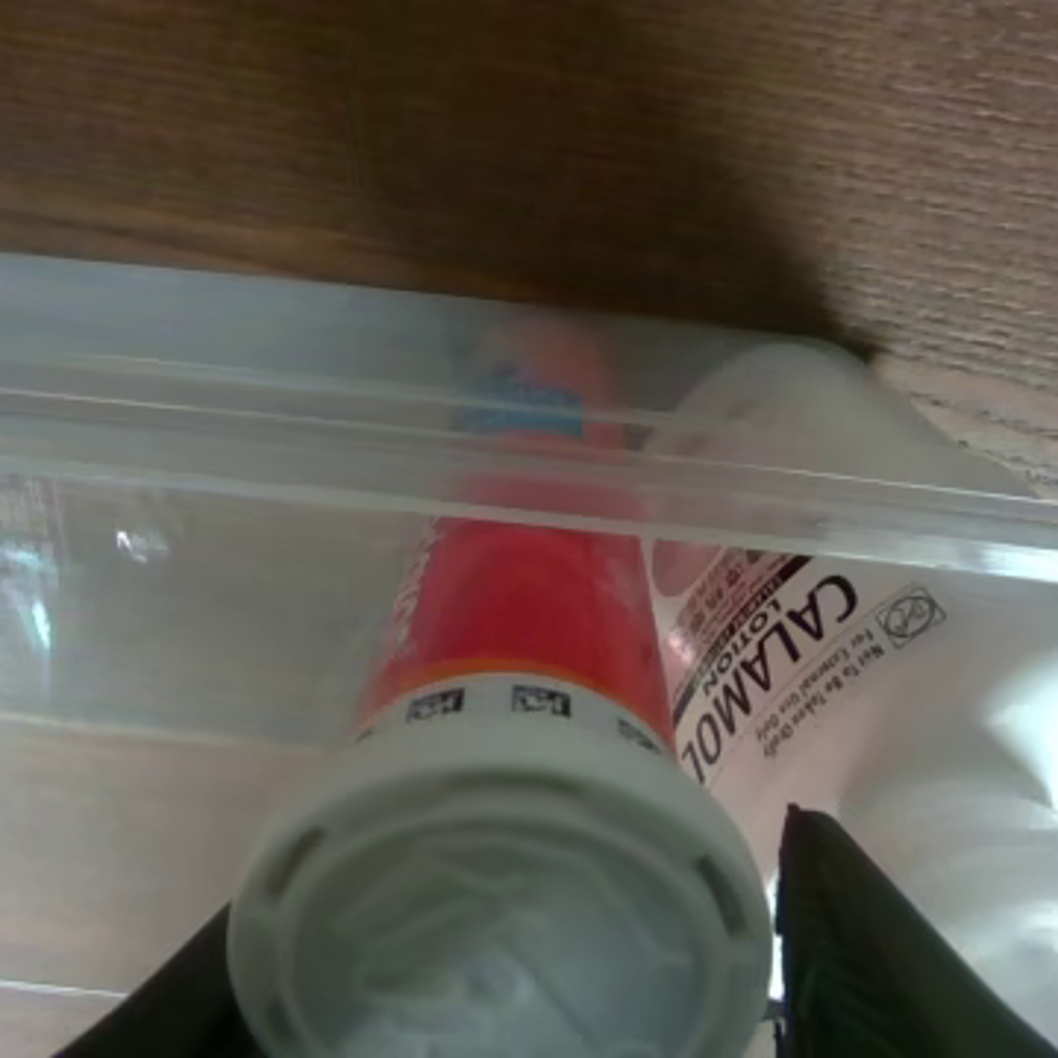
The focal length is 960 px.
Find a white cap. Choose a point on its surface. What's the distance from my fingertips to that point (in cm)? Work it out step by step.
Where the fingertips would meet: at (524, 876), depth ≈ 9.5 cm
White cap: at (498, 906), depth ≈ 5.9 cm
Forward = object depth - fingertip depth = 5.9 - 9.5 = -3.6 cm
Right of the fingertips ≈ -0.2 cm
Down from the fingertips ≈ -1.1 cm
Total distance = sqrt(forward^2 + right^2 + down^2) = sqrt((-3.6)^2 + (-0.2)^2 + (-1.1)^2) = 3.8 cm
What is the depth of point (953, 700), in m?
0.092
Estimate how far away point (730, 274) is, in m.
0.178
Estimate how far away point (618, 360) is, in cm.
18.3
